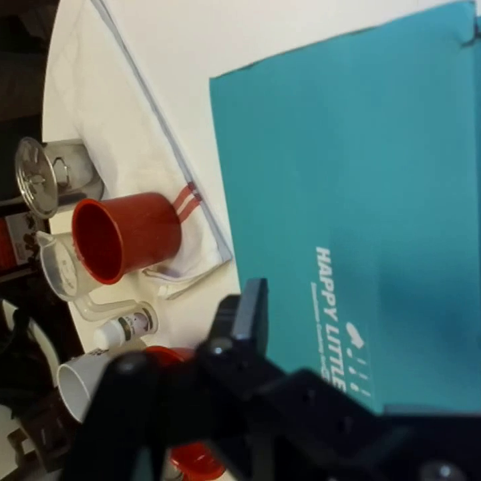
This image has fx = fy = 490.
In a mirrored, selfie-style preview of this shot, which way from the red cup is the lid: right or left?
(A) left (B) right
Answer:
(A) left
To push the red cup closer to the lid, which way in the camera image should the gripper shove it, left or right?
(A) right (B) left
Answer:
(A) right
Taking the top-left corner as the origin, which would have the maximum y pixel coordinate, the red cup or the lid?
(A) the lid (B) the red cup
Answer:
(B) the red cup
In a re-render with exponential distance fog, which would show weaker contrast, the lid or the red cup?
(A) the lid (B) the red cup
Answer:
(B) the red cup
